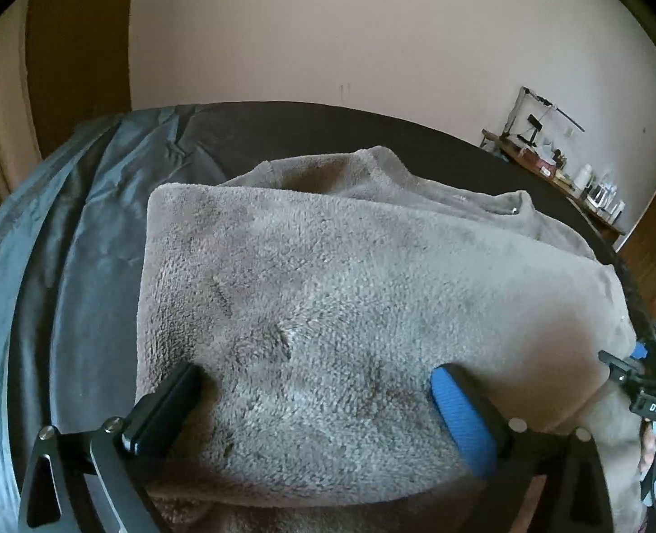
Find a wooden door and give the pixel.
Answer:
[77,54]

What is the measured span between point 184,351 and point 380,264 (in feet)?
0.292

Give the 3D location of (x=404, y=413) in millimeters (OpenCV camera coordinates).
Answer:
(28, 52, 87)

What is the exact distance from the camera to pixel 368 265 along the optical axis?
0.389 feet

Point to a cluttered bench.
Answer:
(561, 176)

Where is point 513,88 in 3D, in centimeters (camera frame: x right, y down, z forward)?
(111.7, -109.9, 113.3)

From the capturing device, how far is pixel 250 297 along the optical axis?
108mm

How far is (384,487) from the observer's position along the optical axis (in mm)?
70

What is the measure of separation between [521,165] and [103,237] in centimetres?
166.2

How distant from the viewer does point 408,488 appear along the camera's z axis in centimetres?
6.9

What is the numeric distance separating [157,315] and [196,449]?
5.7 centimetres

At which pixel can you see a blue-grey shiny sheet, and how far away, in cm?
[109, 194], 20.5 cm

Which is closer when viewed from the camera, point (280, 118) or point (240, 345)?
point (240, 345)

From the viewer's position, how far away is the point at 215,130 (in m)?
0.315

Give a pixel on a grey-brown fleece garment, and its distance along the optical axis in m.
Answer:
(344, 285), 0.112 m

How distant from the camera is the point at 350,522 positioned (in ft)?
0.210

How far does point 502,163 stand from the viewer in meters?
0.425

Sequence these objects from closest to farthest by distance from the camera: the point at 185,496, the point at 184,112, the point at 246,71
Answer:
the point at 185,496 → the point at 184,112 → the point at 246,71

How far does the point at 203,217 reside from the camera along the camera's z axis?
127 mm

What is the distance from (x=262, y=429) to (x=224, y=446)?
1.5 cm
